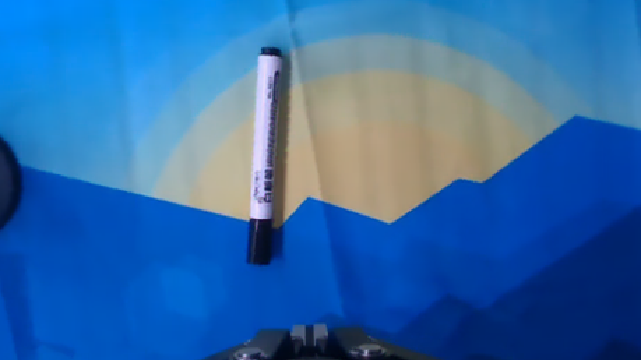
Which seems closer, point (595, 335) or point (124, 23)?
point (124, 23)

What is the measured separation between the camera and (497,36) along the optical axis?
42.2 centimetres

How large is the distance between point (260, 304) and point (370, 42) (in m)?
0.194

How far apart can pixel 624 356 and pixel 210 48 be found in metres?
0.358

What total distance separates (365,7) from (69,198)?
0.235 m

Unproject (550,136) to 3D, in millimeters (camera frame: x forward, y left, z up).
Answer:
(430, -157, 30)

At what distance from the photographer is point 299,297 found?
43.6cm

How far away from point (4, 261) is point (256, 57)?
8.55 inches

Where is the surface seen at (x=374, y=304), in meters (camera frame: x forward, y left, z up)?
(0.438, -0.038, -0.086)

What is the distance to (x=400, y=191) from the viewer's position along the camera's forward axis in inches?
16.94

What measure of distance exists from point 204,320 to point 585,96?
11.85 inches

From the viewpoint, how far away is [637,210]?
0.438 metres

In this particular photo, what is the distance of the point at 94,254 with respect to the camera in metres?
0.428

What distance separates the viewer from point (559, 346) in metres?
0.446

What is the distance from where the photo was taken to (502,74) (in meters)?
0.424

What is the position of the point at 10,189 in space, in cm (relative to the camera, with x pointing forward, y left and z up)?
(41.3, 20.2, -0.6)

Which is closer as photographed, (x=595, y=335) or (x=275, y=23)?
(x=275, y=23)

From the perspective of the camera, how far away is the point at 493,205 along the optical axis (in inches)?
17.08

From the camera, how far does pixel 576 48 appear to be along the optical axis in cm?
42.4

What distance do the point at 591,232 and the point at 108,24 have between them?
355 mm
